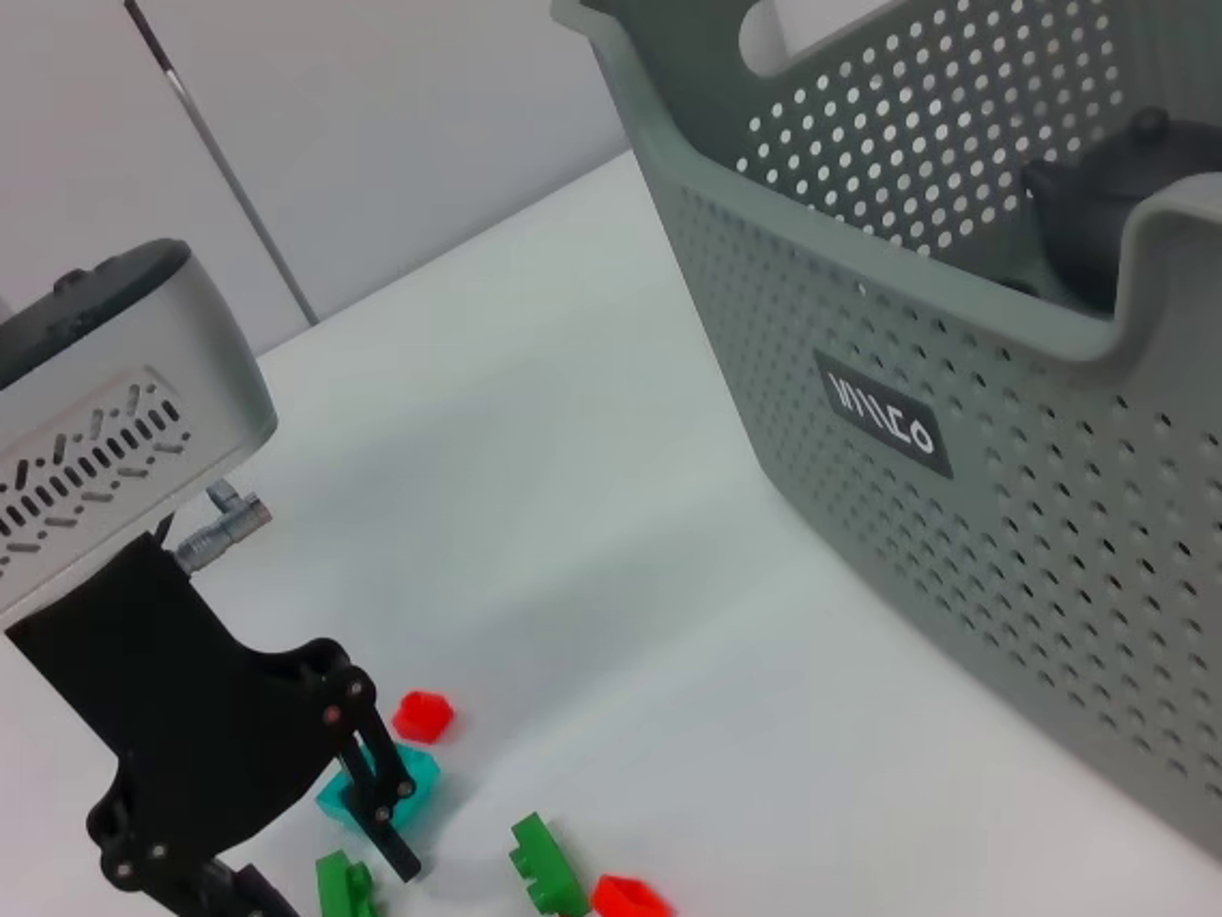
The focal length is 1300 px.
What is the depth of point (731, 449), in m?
0.521
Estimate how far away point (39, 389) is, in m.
0.256
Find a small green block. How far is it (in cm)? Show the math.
Position in the image: (348, 903)
Edge pixels: (320, 909), (375, 902)
Apparent size = √((375 − 320)² + (909 − 902)²) = 55 px
True size ≈ 1.7 cm
Depth = focal length × true size ÷ apparent size = 1300 × 1.7 ÷ 55 = 40.2 cm
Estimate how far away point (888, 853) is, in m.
0.346
